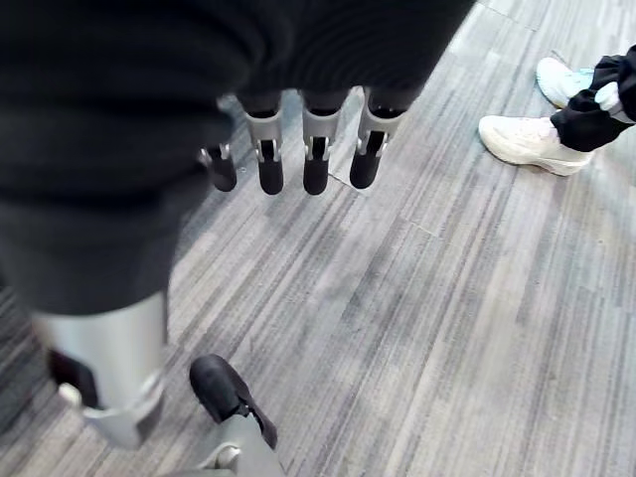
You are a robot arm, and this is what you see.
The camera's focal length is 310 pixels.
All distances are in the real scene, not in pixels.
Measured point to point, pixel [570, 111] and pixel [552, 314] are 0.429m apart.
Measured point to point, pixel [456, 431] and pixel [539, 148] are 0.624m apart.
Measured point to point, pixel [313, 431] and pixel [461, 397] are 0.260m apart.
From where the picture was taken, pixel [456, 431] is about 0.517m away.
From where the picture was taken, pixel [313, 431] is about 0.497m away.
Between pixel [539, 148] and pixel [461, 397], the one that comes first in depth is pixel [461, 397].
The range from the camera to pixel [145, 320] is 0.075m.
Pixel [552, 314] has a depth from the camera of 0.610m.
